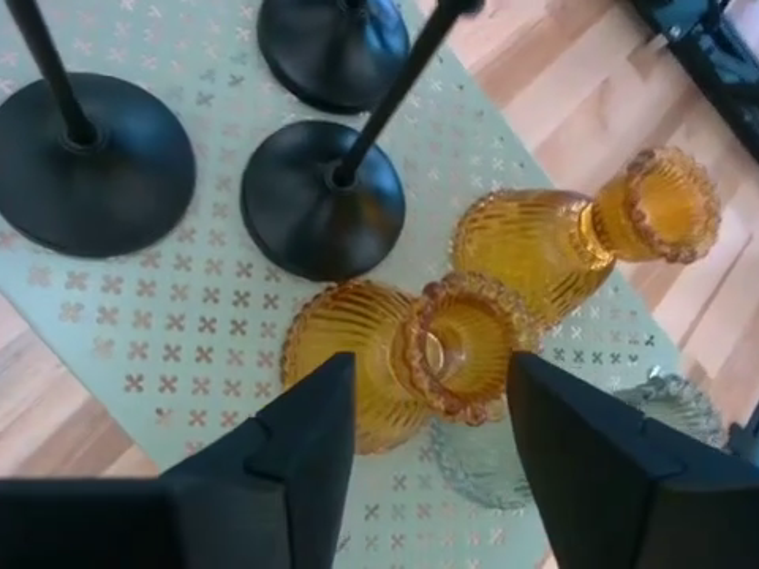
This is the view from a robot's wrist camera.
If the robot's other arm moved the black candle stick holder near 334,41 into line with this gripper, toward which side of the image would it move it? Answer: right
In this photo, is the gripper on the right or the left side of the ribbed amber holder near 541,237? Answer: left
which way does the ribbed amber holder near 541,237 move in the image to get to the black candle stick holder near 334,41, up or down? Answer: up
